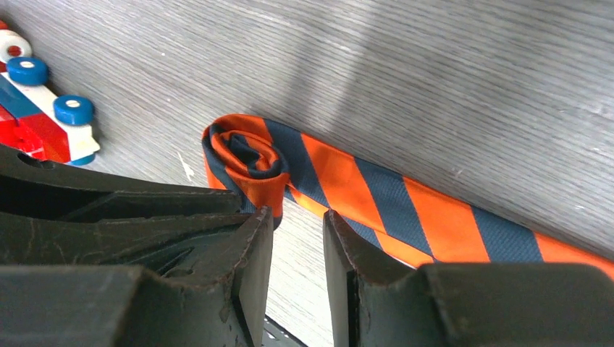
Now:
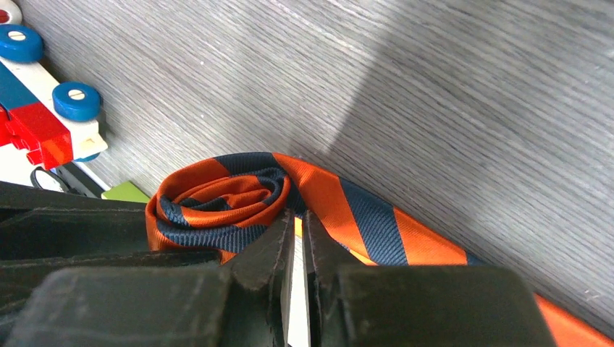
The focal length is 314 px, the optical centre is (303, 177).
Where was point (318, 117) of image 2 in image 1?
[246, 75]
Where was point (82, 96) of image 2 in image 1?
[78, 104]
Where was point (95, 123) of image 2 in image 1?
[88, 127]
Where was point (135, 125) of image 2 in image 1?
[120, 124]
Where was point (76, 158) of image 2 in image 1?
[73, 159]
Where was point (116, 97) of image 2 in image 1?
[105, 102]
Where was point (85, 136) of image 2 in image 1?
[80, 138]
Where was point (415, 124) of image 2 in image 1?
[308, 61]
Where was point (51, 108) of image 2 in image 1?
[52, 116]
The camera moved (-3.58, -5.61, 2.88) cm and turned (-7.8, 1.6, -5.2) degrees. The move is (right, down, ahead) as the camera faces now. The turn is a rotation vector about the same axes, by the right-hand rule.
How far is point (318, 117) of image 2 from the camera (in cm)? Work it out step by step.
Match in image 1: (246, 75)
Lens distortion: small
Corrected for the turn = (246, 75) rotated by (7.8, -1.6, 5.2) degrees = (245, 19)
Parallax in y = 19 − 117 = -98 px
Pixels from centre = 19 − 177 = -158 px
Depth = (focal length × move down − pixels from centre × move ahead) ÷ parallax = (314 × (-5.61) − (-158) × 2.88) ÷ (-98) = (-1761.54 − (-455.04)) ÷ (-98) = -1306.5 ÷ (-98) = 13.3 cm
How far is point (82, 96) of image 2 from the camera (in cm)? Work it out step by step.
Match in image 1: (78, 104)
Lens distortion: small
Corrected for the turn = (78, 104) rotated by (7.8, -1.6, 5.2) degrees = (63, 33)
Parallax in y = 33 − 96 = -63 px
Pixels from centre = 33 − 177 = -144 px
Depth = (focal length × move down − pixels from centre × move ahead) ÷ parallax = (314 × (-5.61) − (-144) × 2.88) ÷ (-63) = (-1761.54 − (-414.72)) ÷ (-63) = -1346.82 ÷ (-63) = 21.4 cm
